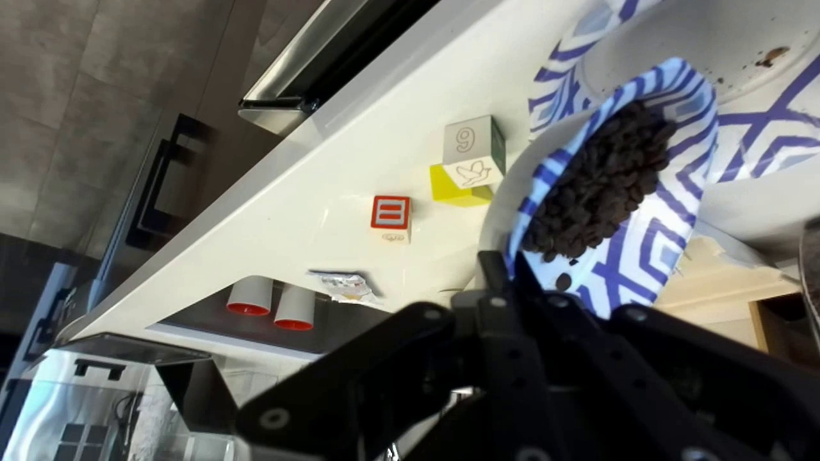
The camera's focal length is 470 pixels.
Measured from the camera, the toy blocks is 27.2 cm away.
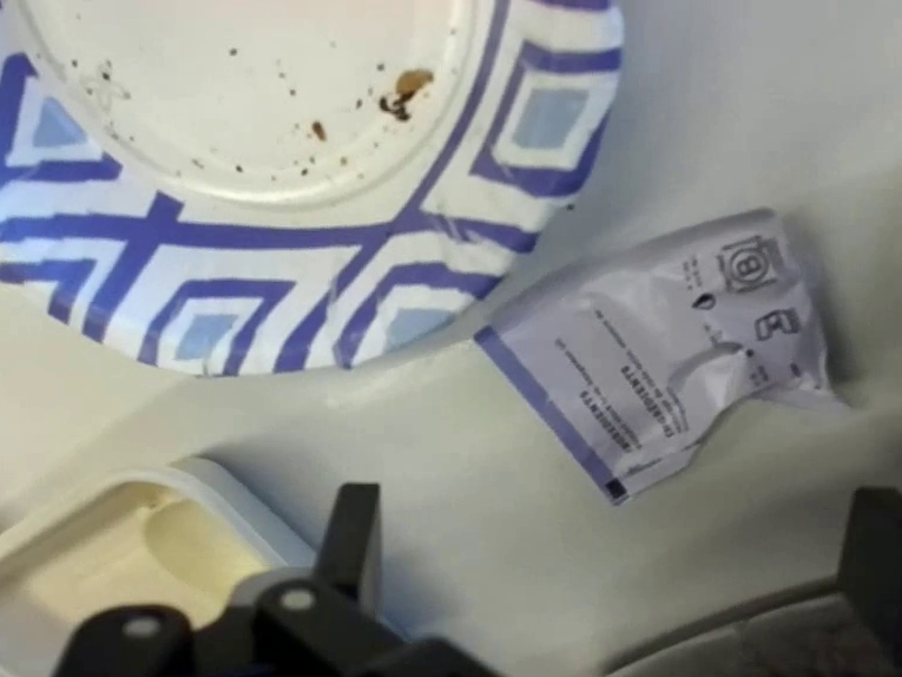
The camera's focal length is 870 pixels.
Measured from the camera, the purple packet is 20.8 cm away.
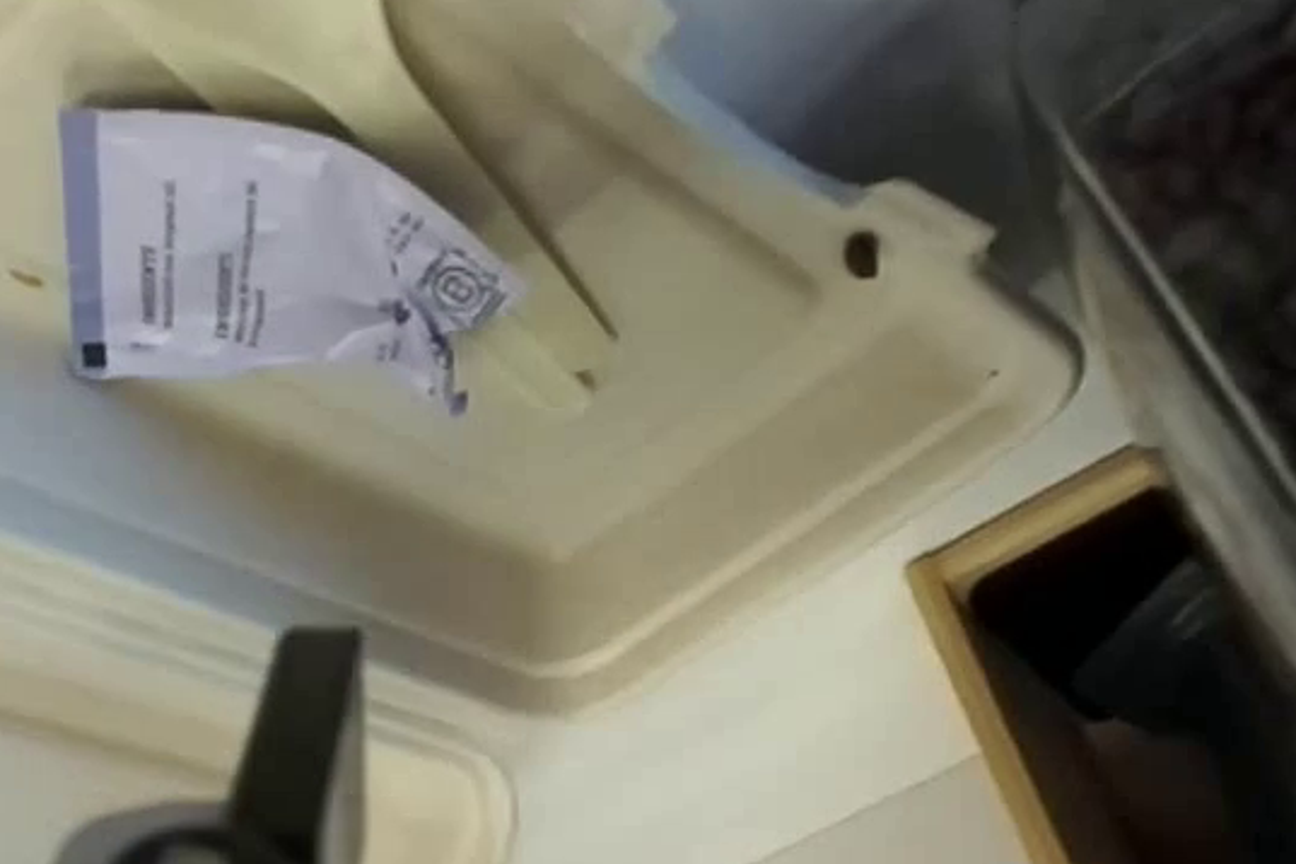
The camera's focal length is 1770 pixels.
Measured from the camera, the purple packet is 27.5 cm away.
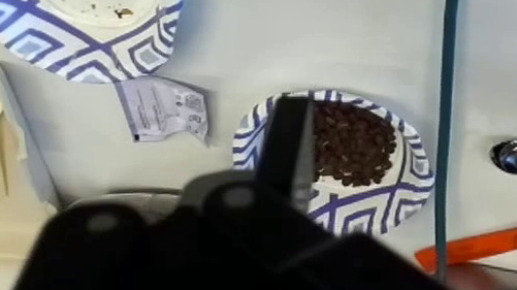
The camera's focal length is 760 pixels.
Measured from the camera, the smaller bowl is 59.2 cm away.
